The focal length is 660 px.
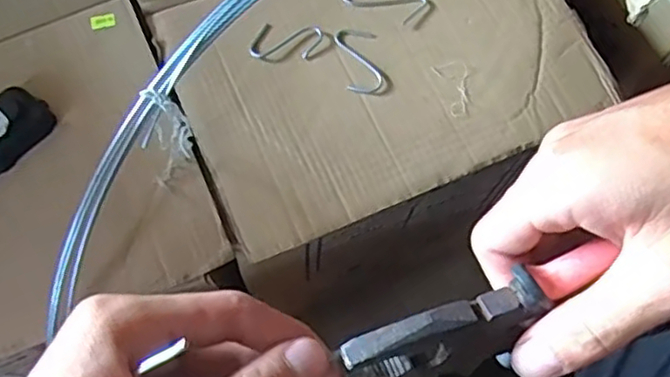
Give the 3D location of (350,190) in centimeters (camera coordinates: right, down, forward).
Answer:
(1.3, 0.2, 53.8)

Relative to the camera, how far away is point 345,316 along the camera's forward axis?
0.836 metres

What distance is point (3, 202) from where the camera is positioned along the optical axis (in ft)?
1.768

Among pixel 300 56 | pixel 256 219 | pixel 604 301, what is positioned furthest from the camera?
pixel 300 56

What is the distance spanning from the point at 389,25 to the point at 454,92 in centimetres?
8.9

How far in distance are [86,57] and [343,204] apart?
262mm

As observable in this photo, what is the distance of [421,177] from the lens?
1.779 ft

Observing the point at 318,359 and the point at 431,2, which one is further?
the point at 431,2

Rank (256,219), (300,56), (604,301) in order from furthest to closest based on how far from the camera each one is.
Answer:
(300,56)
(256,219)
(604,301)

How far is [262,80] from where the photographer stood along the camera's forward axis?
575 millimetres

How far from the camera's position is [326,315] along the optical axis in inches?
32.99

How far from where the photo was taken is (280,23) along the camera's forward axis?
600mm

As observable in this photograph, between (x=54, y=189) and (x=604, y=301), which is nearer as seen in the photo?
(x=604, y=301)

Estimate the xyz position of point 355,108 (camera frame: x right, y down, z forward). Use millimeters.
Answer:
(18, -69, 567)

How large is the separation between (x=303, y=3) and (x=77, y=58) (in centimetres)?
20.7

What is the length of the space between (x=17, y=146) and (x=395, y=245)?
0.446 m

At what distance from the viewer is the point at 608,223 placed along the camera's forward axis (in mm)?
208

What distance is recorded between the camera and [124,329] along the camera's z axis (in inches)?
8.02

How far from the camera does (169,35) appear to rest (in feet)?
1.942

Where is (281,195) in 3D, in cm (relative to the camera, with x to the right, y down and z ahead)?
(-4.4, 0.6, 53.7)

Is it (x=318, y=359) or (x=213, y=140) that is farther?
(x=213, y=140)

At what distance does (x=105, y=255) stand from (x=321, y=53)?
252 millimetres

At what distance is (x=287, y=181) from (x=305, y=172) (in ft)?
0.056
